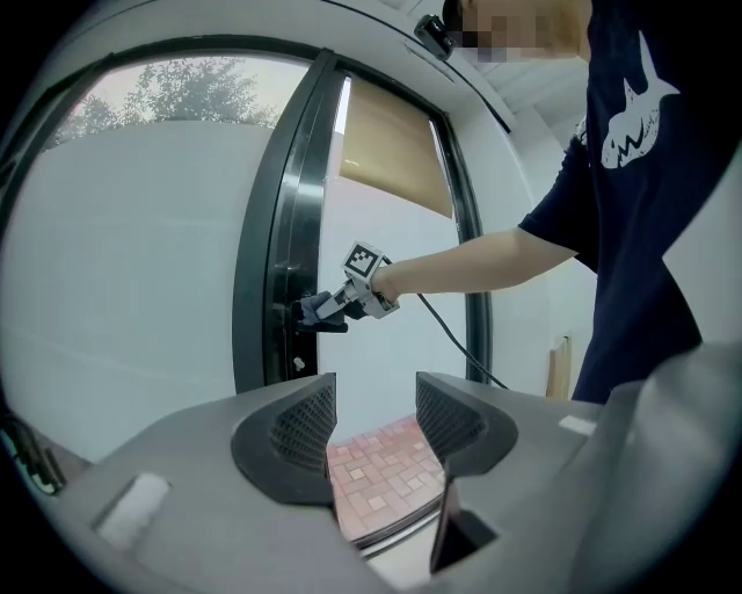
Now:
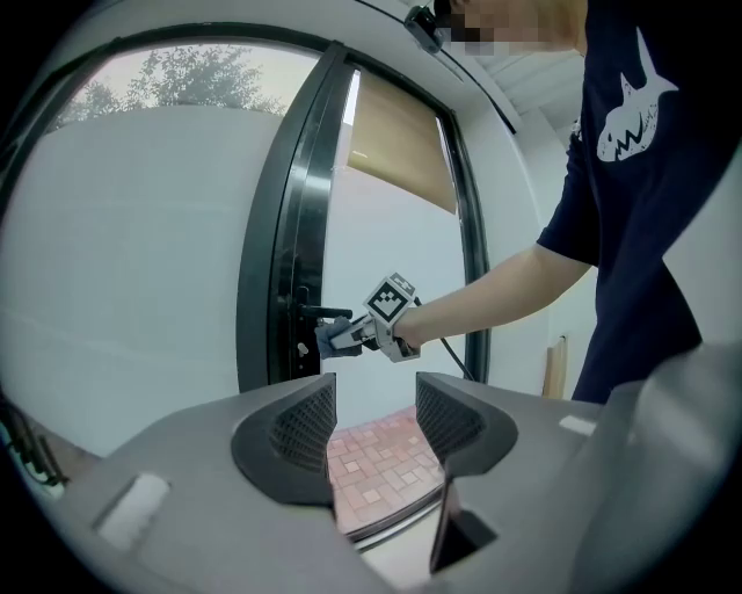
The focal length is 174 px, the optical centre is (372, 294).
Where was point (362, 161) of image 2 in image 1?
[354, 170]
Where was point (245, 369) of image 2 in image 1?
[242, 381]
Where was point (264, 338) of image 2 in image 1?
[261, 350]
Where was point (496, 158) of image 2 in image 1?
[491, 158]
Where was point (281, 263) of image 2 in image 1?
[274, 272]
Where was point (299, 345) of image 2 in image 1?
[296, 359]
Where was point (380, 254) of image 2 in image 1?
hidden
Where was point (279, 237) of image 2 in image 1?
[273, 249]
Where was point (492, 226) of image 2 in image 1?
[489, 228]
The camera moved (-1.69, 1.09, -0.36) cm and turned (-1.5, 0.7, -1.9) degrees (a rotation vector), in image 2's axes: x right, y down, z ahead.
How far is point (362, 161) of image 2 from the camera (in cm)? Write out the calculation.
Match in image 1: (354, 170)
Lens distortion: too large to triangulate
Depth by eye ≈ 51.5 cm
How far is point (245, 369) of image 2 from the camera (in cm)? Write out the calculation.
Match in image 1: (242, 381)
Lens distortion: too large to triangulate
Depth by eye ≈ 29.4 cm
